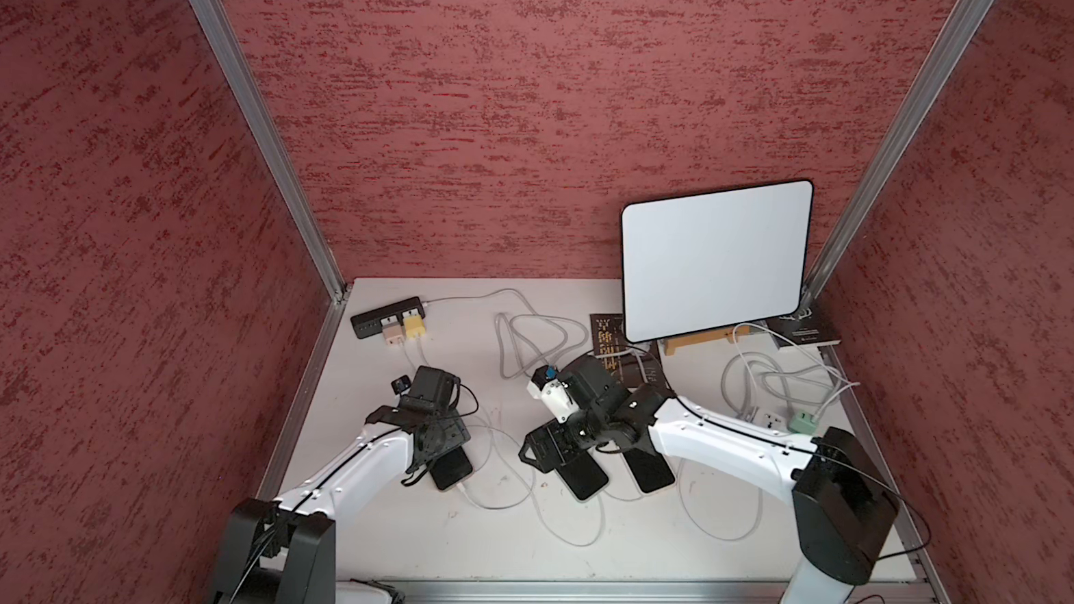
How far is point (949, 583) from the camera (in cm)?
83.8
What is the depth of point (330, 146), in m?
0.984
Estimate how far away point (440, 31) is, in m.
0.817
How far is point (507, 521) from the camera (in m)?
0.874
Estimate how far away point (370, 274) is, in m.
1.253
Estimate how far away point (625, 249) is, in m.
0.975
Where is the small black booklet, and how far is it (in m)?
(810, 326), 1.151 m
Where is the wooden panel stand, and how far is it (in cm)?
(729, 334), 107.7 cm
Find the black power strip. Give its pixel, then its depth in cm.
(368, 323), 111.8 cm
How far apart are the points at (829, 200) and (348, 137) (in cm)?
101.4
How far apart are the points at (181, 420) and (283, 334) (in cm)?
31.5
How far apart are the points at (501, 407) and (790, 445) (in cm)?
62.4
